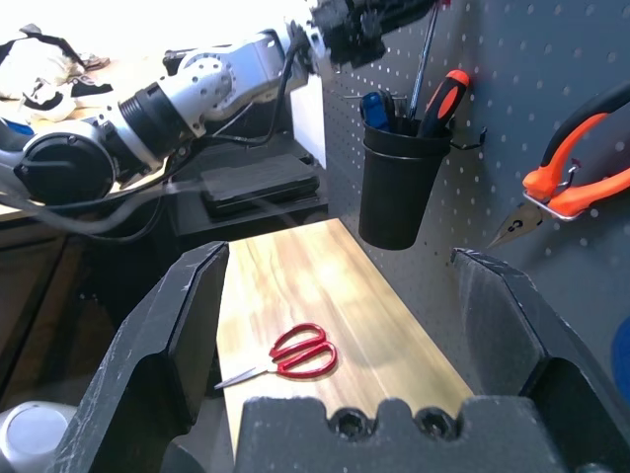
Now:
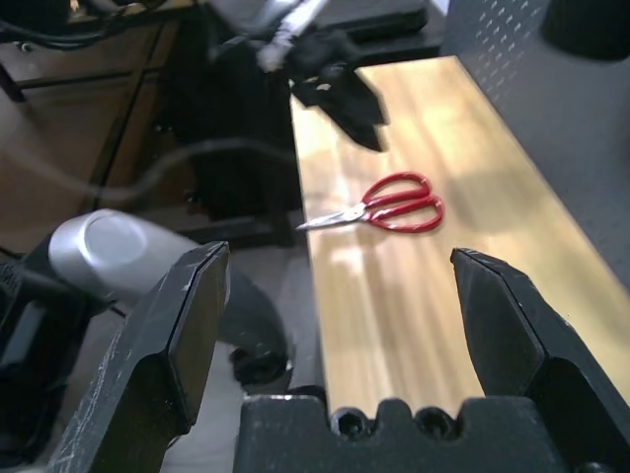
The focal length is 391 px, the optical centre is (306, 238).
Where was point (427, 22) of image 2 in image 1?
[319, 185]
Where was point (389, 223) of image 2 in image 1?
[293, 371]
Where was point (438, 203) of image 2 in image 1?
[332, 347]
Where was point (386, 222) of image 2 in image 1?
[290, 370]
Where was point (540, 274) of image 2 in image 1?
[416, 397]
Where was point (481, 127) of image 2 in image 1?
[361, 276]
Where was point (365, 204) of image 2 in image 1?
[273, 357]
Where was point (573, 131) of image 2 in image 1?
[418, 279]
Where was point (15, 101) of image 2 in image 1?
out of view
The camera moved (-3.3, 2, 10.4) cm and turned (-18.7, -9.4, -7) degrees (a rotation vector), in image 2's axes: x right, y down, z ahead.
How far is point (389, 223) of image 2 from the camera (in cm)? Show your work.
Same point in image 1: (293, 371)
Lens distortion: small
Corrected for the turn = (293, 371) rotated by (18.7, 9.4, 7) degrees = (349, 240)
Disparity in x = 349 - 389 = -40 px
Pixels from centre = 349 - 306 = 43 px
Depth = (focal length × move right - pixels from centre × move ahead) / disparity = (391 × (-3.3) - 43 × 10.4) / (-40) = (-1290.3 - 447.2) / (-40) = -1737.5 / (-40) = 43.4 cm
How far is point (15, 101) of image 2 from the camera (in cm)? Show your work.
Same point in image 1: out of view, so can't triangulate
Depth by eye ≈ 188.5 cm
